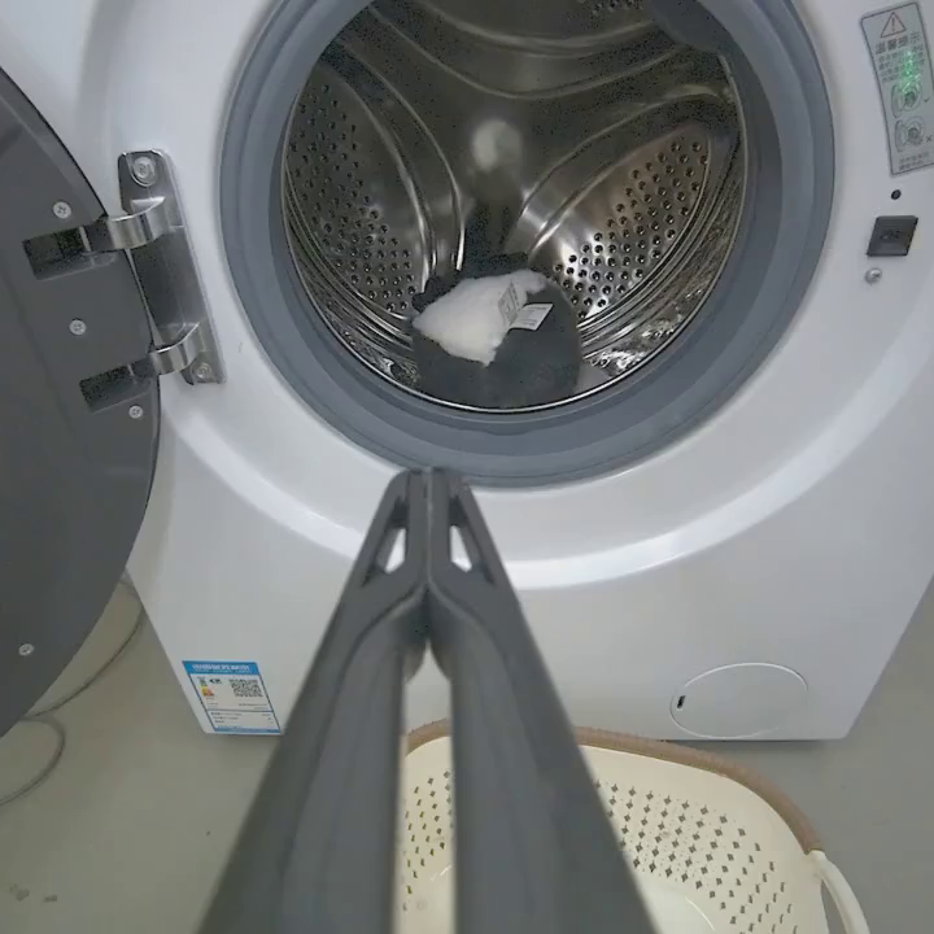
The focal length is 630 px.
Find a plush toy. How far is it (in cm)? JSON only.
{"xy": [498, 340], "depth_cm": 49.6}
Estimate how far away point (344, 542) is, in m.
0.48
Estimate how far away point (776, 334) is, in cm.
38.0
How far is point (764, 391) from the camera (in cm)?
40.2
